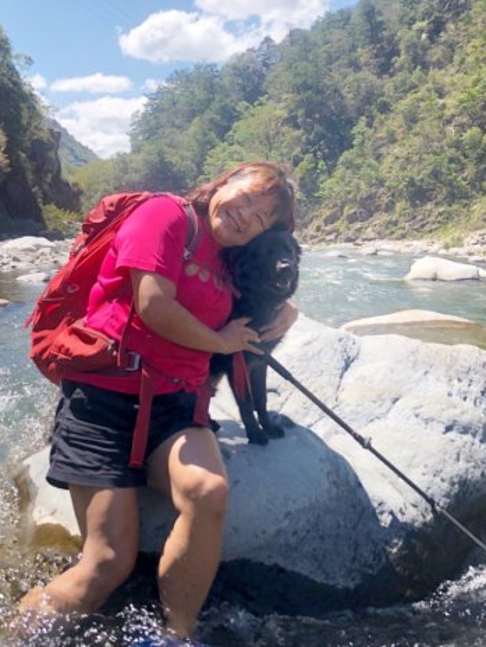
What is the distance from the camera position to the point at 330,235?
51.4 meters

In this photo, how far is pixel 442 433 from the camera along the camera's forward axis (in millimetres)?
3461

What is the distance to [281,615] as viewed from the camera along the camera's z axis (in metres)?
2.69

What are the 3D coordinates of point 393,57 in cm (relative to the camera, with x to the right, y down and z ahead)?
(1739, -3077, 7792)

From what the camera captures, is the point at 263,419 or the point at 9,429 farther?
the point at 9,429

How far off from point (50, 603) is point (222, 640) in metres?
0.66

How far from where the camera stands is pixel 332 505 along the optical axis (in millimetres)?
2894

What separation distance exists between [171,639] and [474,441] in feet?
6.32

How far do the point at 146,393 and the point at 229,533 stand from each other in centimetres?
80

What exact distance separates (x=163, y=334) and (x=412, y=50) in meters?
73.7

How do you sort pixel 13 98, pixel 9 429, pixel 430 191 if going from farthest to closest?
pixel 430 191
pixel 13 98
pixel 9 429

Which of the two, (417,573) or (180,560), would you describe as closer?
(180,560)

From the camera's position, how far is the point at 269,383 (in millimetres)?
4054

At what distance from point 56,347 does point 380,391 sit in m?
2.14

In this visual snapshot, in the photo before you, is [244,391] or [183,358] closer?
[183,358]

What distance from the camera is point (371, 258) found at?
26703mm

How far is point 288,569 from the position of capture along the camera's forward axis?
8.98 ft

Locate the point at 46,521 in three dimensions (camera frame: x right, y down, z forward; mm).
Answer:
(-894, 900, 2929)

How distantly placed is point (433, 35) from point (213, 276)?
74340 millimetres

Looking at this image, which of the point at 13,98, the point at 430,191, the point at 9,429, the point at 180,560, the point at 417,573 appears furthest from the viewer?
the point at 430,191

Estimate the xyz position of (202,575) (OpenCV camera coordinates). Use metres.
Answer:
(-0.14, 0.88, 2.25)

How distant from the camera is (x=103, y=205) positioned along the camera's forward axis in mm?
2489

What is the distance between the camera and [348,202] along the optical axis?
53.3m
